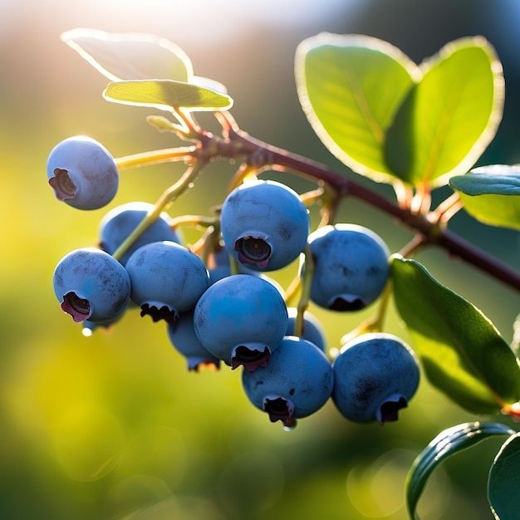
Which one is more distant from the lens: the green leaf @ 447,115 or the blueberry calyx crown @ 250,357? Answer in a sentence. The green leaf is the farther one.
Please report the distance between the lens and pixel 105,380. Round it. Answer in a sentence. I'd estimate 0.26m.
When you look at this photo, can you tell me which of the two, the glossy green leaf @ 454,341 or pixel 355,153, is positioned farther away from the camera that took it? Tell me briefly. Pixel 355,153, I'd say.
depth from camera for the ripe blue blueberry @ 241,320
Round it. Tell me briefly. 0.16m, roughly.
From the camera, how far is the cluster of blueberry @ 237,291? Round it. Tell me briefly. 0.16m, roughly.
